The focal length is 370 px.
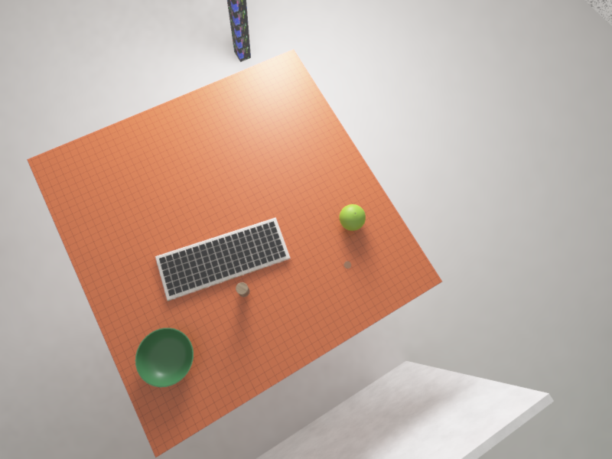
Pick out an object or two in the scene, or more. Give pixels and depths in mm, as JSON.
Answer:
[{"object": "keyboard", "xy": [221, 258], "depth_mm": 1053}, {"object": "bowl", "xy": [164, 357], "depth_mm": 984}]

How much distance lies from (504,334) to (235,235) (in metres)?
1.638

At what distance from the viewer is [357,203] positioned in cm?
115.0

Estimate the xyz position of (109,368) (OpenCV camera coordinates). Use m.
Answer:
(-0.939, 0.662, 1.766)

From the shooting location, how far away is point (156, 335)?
3.200 ft

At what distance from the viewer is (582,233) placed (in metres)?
2.165

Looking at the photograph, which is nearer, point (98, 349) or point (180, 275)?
point (180, 275)

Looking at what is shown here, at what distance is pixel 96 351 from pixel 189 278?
1108mm

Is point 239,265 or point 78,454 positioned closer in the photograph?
point 239,265

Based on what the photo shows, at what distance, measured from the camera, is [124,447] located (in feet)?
5.534

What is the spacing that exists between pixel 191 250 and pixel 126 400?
113.4 cm

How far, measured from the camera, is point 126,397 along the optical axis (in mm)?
1740

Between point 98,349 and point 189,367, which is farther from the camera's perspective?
point 98,349

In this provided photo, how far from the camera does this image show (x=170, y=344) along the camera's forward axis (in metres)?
0.994

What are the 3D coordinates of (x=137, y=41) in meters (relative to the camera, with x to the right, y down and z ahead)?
(-1.024, -1.140, 2.250)

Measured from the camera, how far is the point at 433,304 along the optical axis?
1.981 meters

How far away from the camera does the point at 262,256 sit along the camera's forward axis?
3.493 feet

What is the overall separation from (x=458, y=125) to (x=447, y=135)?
10.5 centimetres
